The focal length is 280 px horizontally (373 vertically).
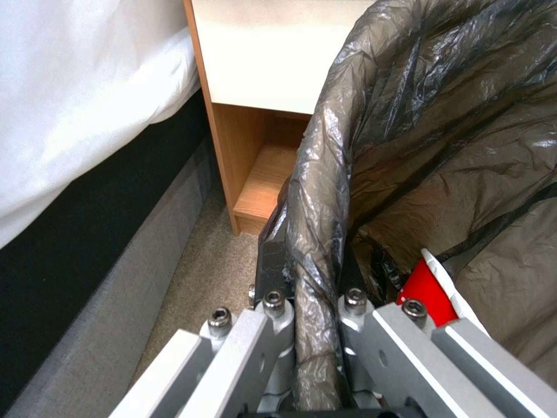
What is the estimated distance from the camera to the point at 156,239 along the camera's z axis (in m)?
0.536

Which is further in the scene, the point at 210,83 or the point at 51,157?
the point at 210,83

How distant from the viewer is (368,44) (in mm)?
130

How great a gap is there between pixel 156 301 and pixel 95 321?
15.8cm

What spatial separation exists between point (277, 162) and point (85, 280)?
1.524ft

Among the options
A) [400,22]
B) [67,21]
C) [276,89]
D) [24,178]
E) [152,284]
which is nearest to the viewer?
[400,22]

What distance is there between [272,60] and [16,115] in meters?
0.311

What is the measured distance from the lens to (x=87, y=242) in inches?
14.43

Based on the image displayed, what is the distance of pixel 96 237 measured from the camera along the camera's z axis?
379 millimetres

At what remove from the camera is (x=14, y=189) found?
0.259 metres

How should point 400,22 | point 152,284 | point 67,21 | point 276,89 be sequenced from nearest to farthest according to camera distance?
point 400,22 < point 67,21 < point 276,89 < point 152,284

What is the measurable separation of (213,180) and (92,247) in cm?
40.2

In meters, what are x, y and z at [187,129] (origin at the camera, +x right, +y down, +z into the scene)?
(-0.170, -0.118, 0.531)

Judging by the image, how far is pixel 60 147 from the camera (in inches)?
11.56

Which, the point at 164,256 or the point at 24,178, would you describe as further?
the point at 164,256

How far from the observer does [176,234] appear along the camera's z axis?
1.991 feet

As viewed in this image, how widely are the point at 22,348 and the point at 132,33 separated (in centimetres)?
31.9

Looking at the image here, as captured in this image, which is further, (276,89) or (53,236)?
(276,89)

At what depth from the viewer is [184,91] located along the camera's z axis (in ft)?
1.549

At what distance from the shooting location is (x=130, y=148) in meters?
0.401

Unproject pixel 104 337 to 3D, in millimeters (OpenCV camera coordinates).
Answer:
(-263, 142, 428)

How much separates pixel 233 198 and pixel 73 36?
0.375m

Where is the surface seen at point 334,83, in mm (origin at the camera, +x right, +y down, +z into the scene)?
(25, -43, 126)
